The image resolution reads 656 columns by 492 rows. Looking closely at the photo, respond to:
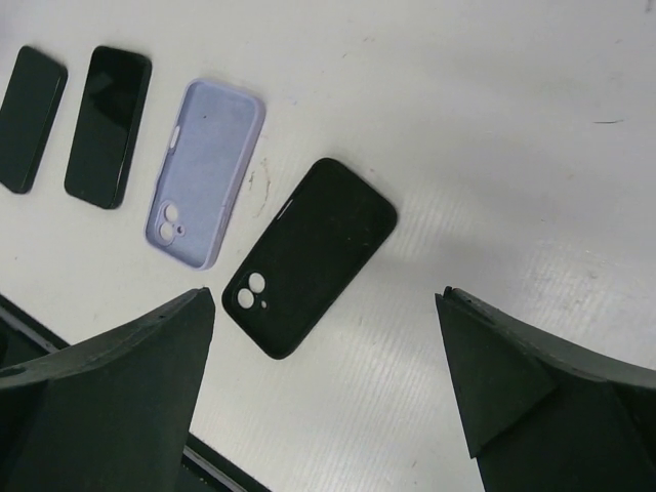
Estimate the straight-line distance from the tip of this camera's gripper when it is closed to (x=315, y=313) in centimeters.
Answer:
15.7

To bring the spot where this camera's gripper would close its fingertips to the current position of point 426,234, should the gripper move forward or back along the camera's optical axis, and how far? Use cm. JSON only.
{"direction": "forward", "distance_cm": 12.3}

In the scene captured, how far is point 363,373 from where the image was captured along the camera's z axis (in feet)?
0.959

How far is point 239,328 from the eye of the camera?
0.332m

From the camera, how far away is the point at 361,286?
0.955ft

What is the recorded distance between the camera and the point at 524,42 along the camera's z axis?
0.809 ft

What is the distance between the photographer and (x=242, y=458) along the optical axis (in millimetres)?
337

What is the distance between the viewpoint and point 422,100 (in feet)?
0.889

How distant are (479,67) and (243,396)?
305mm

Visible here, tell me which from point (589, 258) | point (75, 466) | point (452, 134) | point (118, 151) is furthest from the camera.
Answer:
point (118, 151)

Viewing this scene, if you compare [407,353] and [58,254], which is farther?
[58,254]

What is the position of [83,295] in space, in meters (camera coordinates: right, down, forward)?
(-0.250, 0.047, 0.401)

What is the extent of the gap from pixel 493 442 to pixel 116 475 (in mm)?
88

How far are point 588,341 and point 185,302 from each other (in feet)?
0.774

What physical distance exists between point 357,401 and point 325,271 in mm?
99

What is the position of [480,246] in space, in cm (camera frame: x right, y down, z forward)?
(9.8, -0.2, 26.0)

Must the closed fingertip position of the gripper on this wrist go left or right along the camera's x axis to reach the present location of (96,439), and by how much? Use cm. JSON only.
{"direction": "left", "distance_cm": 4.2}

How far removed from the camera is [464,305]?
0.399 feet

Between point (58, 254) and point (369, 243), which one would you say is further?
point (58, 254)

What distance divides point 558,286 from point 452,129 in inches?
4.73

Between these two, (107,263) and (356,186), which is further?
(107,263)

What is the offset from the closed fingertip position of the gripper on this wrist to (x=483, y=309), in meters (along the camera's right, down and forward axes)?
(0.046, 0.000, -0.033)

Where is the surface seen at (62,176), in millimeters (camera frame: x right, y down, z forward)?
(-275, -74, 406)

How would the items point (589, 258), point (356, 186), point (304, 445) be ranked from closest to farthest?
point (589, 258) < point (356, 186) < point (304, 445)

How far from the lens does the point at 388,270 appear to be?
283mm

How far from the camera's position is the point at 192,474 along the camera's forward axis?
36.2cm

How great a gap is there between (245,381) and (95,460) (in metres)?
0.269
